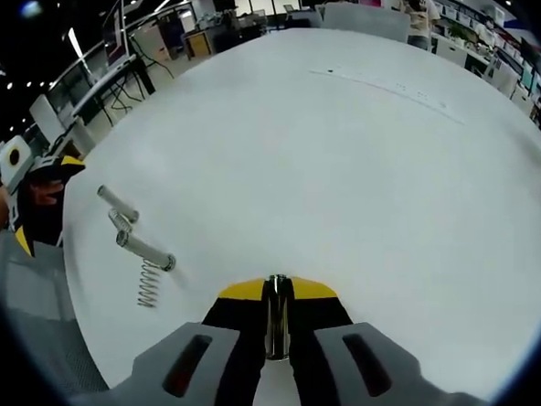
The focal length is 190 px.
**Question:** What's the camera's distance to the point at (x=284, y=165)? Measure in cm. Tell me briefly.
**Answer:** The point at (x=284, y=165) sits about 17.9 cm away.

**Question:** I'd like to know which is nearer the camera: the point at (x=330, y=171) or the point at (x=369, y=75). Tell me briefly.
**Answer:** Closer: the point at (x=330, y=171)

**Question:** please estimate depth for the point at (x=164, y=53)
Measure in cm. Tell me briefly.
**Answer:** Estimated at 360.1 cm.

